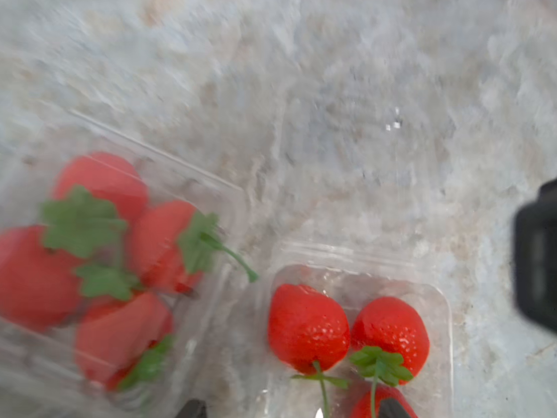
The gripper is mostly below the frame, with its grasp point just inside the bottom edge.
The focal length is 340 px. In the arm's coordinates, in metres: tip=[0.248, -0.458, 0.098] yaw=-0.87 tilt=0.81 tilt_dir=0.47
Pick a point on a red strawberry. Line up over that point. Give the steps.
Red strawberry: pixel (28, 282)
Spot straight below the gripper: (255, 378)
Error right in the picture ≈ -0.095 m
Error up in the picture ≈ 0.038 m
Picture right, in the arm's axes = (cos(yaw), sin(yaw)) = (cos(-0.87), sin(-0.87)) = (0.645, -0.764)
Picture up, in the arm's axes = (-sin(yaw), cos(yaw)) = (0.764, 0.645)
Move = error right · picture right + error up · picture up = -0.095 · (0.645, -0.764) + 0.038 · (0.764, 0.645) = (-0.032, 0.097) m
New position = tip + move = (0.248, -0.458) + (-0.032, 0.097) = (0.216, -0.361) m
Distance to move = √((-0.032)² + 0.097²) = 0.102 m
Lined up before moving (within 0.02 m)? 0.102 ≥ 0.02, so no
